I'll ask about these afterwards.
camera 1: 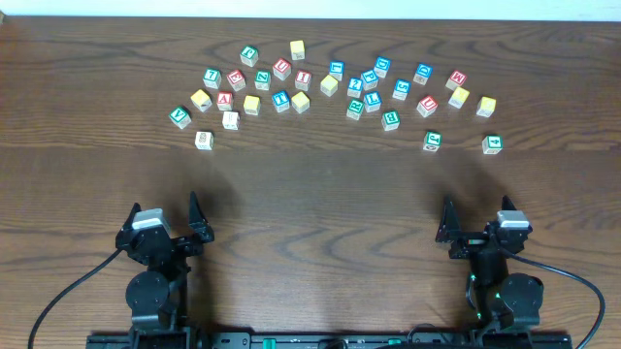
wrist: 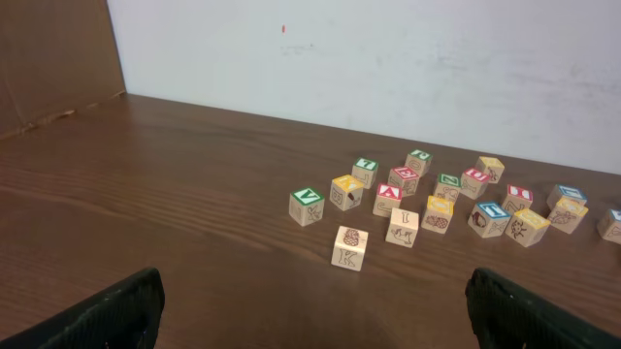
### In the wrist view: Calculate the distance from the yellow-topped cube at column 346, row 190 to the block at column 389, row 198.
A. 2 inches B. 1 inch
A

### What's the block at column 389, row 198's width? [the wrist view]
1 inch.

